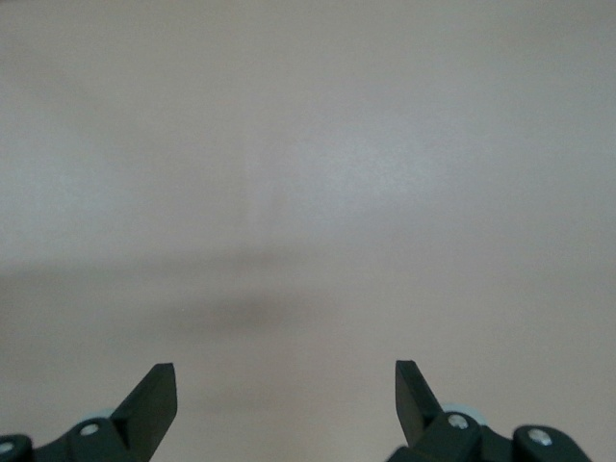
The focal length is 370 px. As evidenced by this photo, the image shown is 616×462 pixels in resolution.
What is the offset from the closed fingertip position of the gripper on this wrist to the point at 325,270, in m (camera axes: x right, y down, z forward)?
(0.035, 0.000, 0.420)

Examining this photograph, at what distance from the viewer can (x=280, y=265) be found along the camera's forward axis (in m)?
0.58

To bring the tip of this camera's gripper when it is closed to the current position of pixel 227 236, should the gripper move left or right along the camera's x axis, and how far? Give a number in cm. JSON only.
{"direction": "left", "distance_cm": 11.8}

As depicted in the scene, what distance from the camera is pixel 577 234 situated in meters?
0.58

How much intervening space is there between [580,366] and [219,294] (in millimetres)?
588

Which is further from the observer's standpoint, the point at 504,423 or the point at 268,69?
the point at 504,423

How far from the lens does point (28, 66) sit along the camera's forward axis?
56.3 centimetres

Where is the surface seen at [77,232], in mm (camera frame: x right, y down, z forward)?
(-366, 0, 581)

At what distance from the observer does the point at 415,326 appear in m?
0.59

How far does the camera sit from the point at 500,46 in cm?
55.7

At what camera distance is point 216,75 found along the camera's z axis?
56.3 cm

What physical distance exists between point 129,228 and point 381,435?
523mm

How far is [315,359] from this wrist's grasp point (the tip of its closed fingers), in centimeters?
45.3

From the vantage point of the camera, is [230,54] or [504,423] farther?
[504,423]

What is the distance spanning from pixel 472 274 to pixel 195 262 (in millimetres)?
434

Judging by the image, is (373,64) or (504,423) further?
(504,423)

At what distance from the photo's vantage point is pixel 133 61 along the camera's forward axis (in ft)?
1.84

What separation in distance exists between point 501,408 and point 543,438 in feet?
2.00

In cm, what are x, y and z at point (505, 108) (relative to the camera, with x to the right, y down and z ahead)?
(29.8, -19.0, 56.4)

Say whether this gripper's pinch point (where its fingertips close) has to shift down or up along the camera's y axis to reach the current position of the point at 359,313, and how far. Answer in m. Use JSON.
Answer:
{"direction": "down", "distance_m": 0.068}

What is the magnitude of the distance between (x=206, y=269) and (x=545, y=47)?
619 mm

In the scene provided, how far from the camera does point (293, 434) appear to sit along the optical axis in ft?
1.98

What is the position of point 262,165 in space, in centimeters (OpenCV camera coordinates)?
(-7.4, -10.4, 57.2)

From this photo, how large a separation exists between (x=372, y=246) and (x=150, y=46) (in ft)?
1.49

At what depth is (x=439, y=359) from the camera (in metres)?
0.59
